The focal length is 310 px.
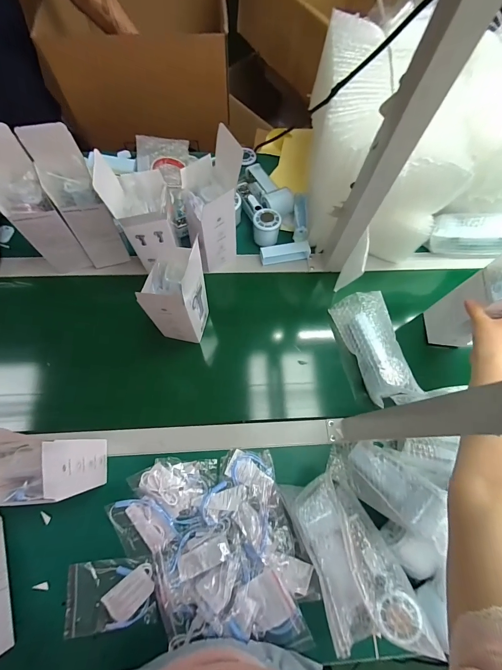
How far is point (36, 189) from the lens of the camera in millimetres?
478

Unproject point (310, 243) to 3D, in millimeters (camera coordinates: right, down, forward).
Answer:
(124, -193, 648)

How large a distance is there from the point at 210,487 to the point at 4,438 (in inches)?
11.55

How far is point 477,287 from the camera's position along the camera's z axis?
512mm

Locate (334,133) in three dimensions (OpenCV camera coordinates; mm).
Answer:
(122, -295, 450)

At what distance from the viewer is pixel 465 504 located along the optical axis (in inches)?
11.37

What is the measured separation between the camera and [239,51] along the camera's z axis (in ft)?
4.23

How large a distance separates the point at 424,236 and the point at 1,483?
745 mm

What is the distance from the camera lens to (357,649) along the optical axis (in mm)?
450

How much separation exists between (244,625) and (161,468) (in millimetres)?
246

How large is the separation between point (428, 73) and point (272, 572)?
644mm

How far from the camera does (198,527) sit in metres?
0.48

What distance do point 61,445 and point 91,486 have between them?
108 mm

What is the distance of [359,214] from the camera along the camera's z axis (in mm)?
495

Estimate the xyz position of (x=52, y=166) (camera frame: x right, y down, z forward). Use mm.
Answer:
(-306, -260, 473)

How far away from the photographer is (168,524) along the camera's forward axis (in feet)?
1.59

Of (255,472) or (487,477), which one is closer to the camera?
(487,477)

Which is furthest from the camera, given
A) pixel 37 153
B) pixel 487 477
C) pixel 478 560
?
pixel 37 153

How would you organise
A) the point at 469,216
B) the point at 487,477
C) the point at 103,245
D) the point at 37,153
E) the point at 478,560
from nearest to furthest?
the point at 478,560 → the point at 487,477 → the point at 37,153 → the point at 103,245 → the point at 469,216

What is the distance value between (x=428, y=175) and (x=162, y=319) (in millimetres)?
466

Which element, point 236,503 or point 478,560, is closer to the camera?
point 478,560

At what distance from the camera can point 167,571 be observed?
45.7cm
